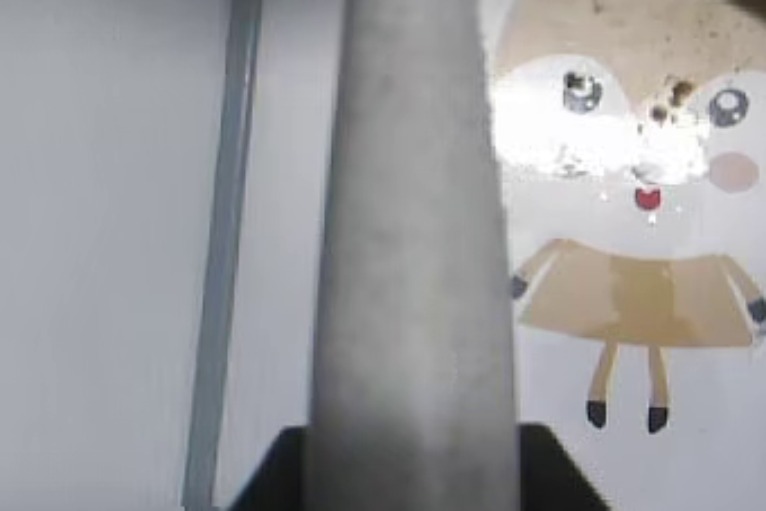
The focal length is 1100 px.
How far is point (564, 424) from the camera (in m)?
0.288
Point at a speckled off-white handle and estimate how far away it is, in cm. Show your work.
Position in the image: (411, 500)
Edges: (316, 336), (510, 336)
Size in pixels = 510 - 316 = 194 px
Real size ≈ 1.7 cm
Distance = focal length × real size / size in pixels = 1100 × 1.7 / 194 = 9.6 cm
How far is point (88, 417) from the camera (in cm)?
29.3
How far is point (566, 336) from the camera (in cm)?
28.8
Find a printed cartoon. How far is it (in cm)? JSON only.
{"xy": [672, 181], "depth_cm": 29.0}
